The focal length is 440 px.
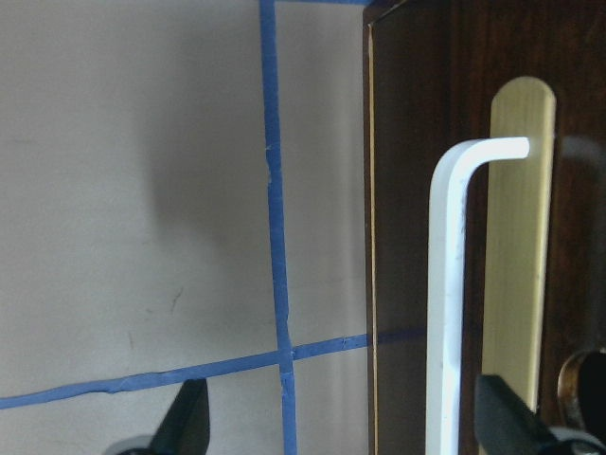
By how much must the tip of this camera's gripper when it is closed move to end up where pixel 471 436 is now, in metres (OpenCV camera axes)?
(0.060, 0.034, 0.032)

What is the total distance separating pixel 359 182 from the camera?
1.014 ft

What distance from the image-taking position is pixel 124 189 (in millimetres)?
268

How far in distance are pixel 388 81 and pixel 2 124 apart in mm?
222

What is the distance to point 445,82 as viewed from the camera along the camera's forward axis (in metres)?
0.20

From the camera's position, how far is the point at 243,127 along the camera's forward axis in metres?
0.28

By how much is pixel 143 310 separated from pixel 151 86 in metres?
0.14

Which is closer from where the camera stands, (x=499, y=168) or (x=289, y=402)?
(x=499, y=168)

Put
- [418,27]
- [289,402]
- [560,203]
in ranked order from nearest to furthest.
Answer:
[560,203], [418,27], [289,402]

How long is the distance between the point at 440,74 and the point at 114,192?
0.645 feet

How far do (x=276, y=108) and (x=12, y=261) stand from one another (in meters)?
0.18

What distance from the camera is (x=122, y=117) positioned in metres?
0.26

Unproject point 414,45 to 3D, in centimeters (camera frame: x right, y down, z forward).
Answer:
(5.7, -9.6, 23.0)

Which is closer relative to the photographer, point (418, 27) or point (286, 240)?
point (418, 27)

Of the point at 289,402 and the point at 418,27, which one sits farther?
the point at 289,402

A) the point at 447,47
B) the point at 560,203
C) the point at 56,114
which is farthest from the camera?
the point at 56,114

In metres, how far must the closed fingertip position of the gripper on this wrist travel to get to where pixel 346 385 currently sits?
0.18

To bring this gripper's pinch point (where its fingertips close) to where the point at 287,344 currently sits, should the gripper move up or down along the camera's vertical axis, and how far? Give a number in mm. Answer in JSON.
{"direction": "down", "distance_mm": 25}

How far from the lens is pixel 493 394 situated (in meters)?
0.13

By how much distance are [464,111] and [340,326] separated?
18.4cm

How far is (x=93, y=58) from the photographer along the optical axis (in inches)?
9.96

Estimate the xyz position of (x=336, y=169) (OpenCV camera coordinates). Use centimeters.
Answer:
(2.1, -4.1, 30.3)

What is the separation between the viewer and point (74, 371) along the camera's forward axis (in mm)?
277

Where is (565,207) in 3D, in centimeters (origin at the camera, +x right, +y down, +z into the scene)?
(8.5, -0.7, 14.4)

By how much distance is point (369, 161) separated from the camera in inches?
11.75

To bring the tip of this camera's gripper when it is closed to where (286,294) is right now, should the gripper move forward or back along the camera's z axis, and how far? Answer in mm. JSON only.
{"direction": "forward", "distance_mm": 147}

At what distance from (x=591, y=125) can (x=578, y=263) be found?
4.4cm
